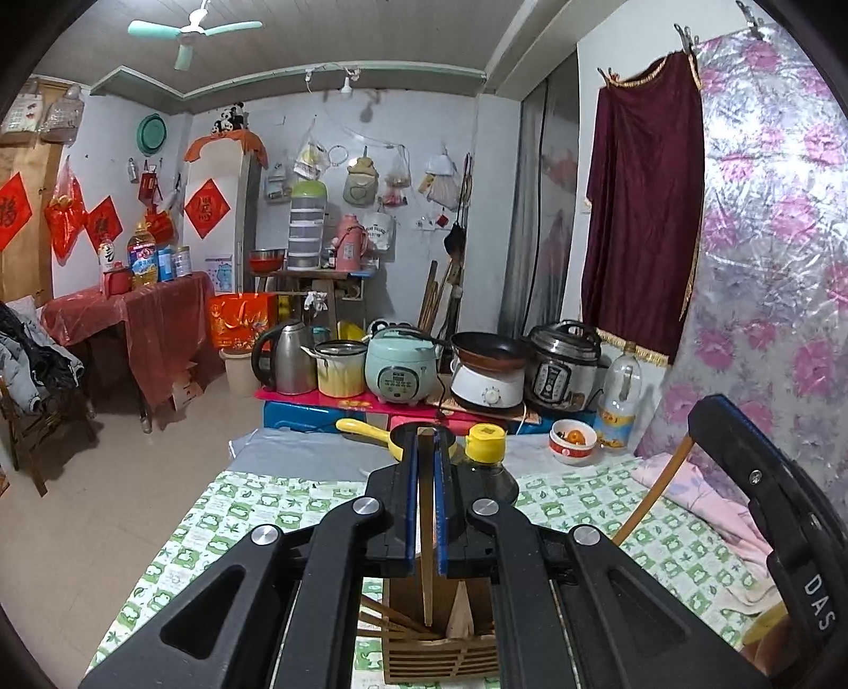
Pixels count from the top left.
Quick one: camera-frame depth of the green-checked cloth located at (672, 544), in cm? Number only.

39.1

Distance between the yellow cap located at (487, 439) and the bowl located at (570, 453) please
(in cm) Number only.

52.1

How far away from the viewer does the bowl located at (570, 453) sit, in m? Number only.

0.674

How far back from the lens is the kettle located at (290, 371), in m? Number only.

0.952

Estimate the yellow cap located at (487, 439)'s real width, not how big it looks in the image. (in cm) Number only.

3.3

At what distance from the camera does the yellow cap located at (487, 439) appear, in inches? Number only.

10.2

